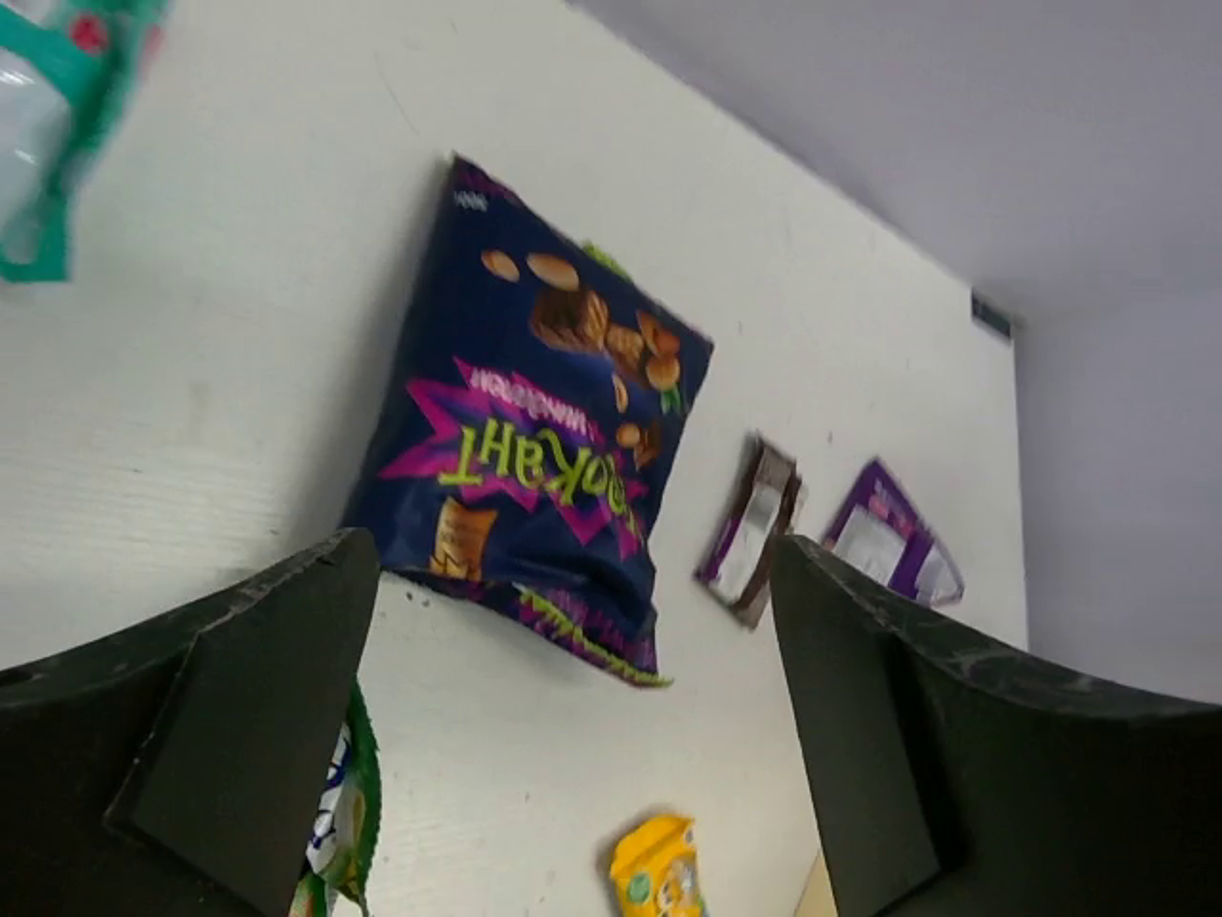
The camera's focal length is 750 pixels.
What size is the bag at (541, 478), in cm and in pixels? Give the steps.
Physical size ≈ 17.9 cm
Opposite edges: (501, 611), (606, 263)
Size in the image = √((606 - 501)² + (611 - 263)²) = 363 px
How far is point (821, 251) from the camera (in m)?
0.618
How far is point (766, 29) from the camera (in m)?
0.478
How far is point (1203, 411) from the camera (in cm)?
77.6
